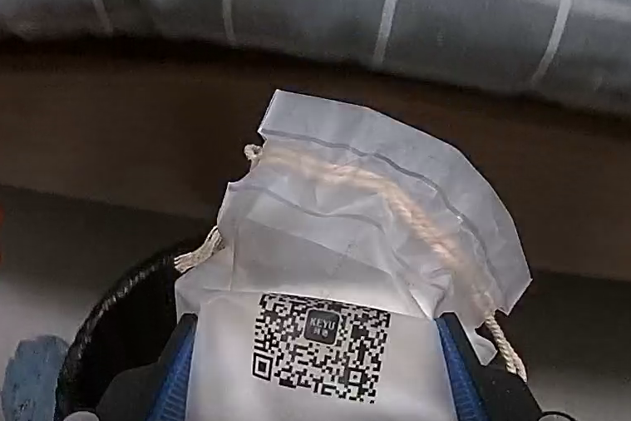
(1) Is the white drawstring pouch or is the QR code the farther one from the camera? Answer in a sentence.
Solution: Of the white drawstring pouch and the QR code, the more distant from the viewpoint is the white drawstring pouch.
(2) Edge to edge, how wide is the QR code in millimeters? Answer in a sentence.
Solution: The width of the QR code is 26 millimeters.
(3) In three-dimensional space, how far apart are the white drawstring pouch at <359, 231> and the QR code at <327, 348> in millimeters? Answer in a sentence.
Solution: Measured point to point, the white drawstring pouch at <359, 231> and the QR code at <327, 348> are 34 millimeters apart.
